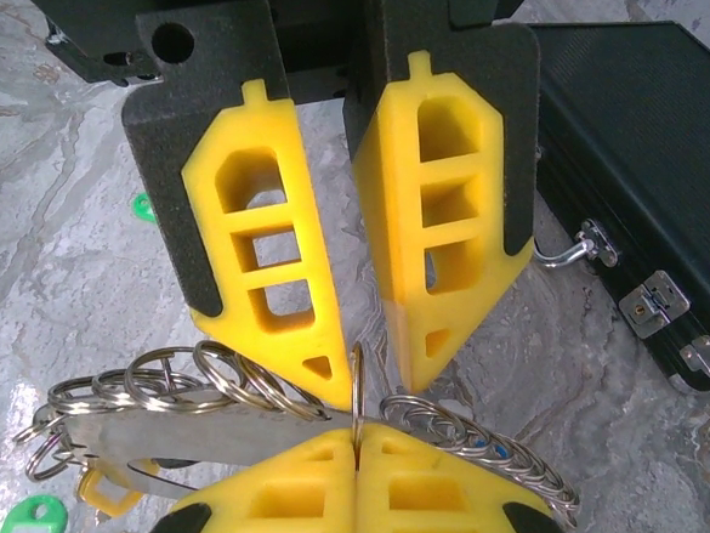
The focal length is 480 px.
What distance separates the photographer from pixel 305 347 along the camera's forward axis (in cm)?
8.9

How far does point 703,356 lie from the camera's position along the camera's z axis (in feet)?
0.837

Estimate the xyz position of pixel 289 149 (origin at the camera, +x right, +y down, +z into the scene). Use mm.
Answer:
(-11, -19, 77)

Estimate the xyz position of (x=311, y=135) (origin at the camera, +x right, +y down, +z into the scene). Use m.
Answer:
(-0.033, -0.099, 0.359)

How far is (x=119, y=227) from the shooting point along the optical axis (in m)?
0.283

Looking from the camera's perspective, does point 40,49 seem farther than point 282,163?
Yes

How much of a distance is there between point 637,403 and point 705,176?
0.505 ft

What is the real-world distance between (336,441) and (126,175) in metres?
0.282

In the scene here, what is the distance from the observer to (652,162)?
306mm

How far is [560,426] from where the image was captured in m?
0.259

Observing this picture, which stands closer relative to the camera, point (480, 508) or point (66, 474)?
point (480, 508)

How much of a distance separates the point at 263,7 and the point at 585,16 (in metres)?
0.627

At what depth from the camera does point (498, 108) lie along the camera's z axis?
0.081 meters

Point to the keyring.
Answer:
(356, 372)

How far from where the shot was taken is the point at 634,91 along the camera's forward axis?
0.352 m

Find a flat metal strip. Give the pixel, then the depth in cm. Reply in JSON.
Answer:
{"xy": [180, 440], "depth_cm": 11.4}

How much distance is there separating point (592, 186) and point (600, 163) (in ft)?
0.049

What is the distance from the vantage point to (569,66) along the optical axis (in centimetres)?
35.9

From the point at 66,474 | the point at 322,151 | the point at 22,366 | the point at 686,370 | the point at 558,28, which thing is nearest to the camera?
the point at 66,474
